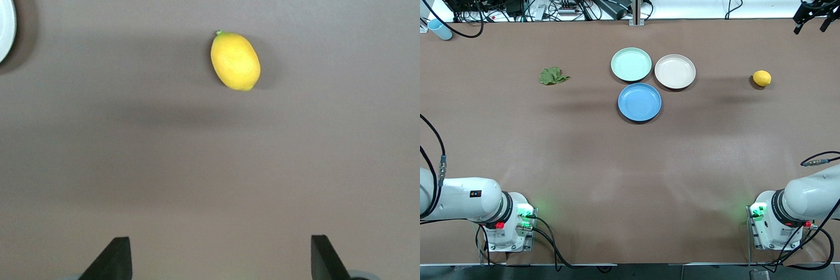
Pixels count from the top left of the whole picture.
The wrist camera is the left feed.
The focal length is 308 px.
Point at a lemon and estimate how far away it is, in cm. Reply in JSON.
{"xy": [235, 61], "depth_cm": 38.8}
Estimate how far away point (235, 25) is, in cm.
41.4
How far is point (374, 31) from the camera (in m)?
0.415
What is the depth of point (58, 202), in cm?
51.1
